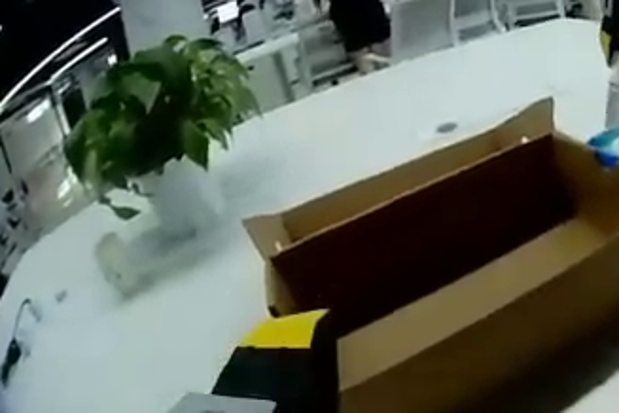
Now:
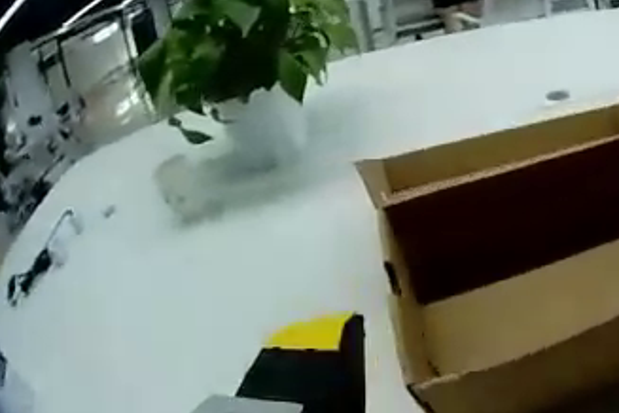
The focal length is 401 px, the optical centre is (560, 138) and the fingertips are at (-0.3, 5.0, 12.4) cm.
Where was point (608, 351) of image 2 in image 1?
[483, 365]
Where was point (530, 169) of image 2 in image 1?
[396, 205]
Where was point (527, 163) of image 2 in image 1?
[393, 200]
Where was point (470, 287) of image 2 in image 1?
[368, 320]
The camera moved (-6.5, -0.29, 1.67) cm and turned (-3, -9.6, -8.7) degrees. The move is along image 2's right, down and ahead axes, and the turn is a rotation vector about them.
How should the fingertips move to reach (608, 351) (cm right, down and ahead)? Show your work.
In image 1: (483, 365)
Lens distortion: too large to triangulate
Depth ≈ 19.3 cm
Right of the camera ≈ 2.6 cm
Down from the camera ≈ 11.4 cm
From the fingertips = (right, down, depth) − fingertips = (2.6, 11.4, 19.3) − (-0.3, 5.0, 12.4) = (2.9, 6.4, 6.9) cm
Between the fingers? no
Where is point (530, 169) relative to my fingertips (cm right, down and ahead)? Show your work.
In image 1: (396, 205)
Lens distortion: too large to triangulate
Depth ≈ 30.8 cm
Right of the camera = (x − centre x) × depth ÷ focal length = (530 − 560) × 30.8 ÷ 401 = -2.3 cm
Down from the camera = (y − centre y) × depth ÷ focal length = (169 − 138) × 30.8 ÷ 401 = 2.4 cm
From the fingertips = (right, down, depth) − fingertips = (-2.3, 2.4, 30.8) − (-0.3, 5.0, 12.4) = (-2.0, -2.6, 18.4) cm
Between the fingers? no
